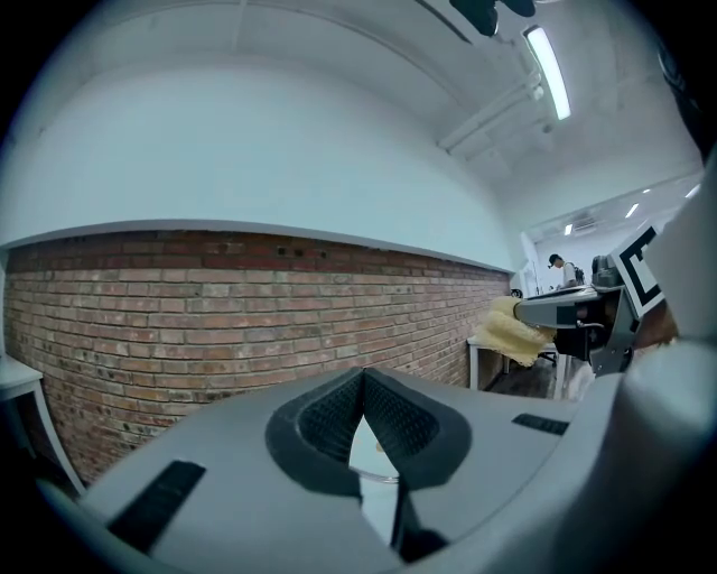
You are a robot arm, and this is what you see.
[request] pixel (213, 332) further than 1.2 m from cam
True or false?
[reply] false
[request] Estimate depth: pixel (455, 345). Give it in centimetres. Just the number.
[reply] 120.4
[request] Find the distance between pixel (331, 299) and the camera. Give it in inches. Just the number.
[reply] 30.1
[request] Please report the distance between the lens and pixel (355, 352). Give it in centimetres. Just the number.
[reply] 77.9
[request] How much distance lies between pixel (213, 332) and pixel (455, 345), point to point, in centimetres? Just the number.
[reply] 151.1
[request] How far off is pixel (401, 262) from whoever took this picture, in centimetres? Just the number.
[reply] 103.2
